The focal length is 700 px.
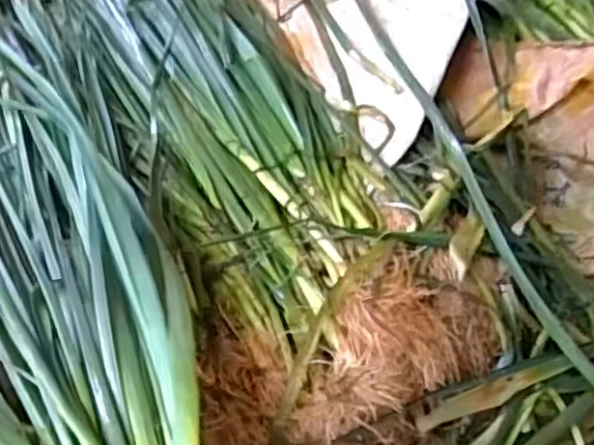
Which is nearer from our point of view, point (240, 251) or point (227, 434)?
point (227, 434)

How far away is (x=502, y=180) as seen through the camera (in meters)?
0.709

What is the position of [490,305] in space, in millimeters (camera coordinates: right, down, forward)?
(185, 82, 688)

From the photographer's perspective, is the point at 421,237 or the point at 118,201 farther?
the point at 421,237

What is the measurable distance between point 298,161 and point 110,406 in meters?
0.321

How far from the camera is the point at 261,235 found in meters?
0.651

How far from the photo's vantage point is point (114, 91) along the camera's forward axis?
762 mm

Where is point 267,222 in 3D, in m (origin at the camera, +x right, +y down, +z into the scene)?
(-0.029, 0.002, 0.657)

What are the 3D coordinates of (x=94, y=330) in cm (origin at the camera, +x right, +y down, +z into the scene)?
(-15.5, 8.3, 52.2)

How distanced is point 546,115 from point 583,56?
6.1 cm

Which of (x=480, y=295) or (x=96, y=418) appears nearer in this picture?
(x=96, y=418)

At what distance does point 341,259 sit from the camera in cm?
64.2

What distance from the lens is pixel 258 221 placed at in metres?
0.658

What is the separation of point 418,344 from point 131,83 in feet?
1.325

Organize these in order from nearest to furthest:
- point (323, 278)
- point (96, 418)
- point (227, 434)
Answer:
point (96, 418) → point (227, 434) → point (323, 278)

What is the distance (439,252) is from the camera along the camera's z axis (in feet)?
2.230

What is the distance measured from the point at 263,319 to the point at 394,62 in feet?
0.997

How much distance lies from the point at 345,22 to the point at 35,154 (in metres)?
0.353

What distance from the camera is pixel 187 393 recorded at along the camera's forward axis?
46.3 cm

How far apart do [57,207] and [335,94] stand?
1.010 ft

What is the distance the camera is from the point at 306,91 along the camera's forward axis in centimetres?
75.5

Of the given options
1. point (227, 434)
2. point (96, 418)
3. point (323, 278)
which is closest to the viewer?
point (96, 418)

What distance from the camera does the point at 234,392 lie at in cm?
55.2
